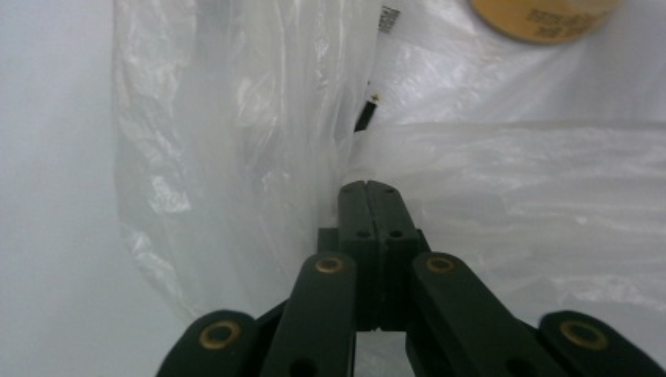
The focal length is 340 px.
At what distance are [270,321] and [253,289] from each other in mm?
61

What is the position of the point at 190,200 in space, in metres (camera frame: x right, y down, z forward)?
(-0.049, 0.004, 0.117)

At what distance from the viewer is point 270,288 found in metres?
0.123

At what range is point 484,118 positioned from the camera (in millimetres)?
145

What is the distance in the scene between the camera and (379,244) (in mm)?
79

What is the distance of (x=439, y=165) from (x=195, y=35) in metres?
0.099

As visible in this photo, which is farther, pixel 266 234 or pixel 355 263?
pixel 266 234

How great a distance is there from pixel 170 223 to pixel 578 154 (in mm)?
166

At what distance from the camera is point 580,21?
0.429 ft

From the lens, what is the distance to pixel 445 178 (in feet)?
0.416

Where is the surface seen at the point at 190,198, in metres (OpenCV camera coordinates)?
(-0.049, 0.003, 0.117)

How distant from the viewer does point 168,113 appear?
11.9 cm

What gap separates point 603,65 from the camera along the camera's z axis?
144 millimetres

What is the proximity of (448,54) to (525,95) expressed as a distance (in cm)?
3.7

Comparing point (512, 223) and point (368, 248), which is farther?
point (512, 223)

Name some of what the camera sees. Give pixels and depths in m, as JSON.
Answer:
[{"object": "bag", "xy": [259, 157], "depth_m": 0.119}]

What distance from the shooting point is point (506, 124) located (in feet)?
0.473
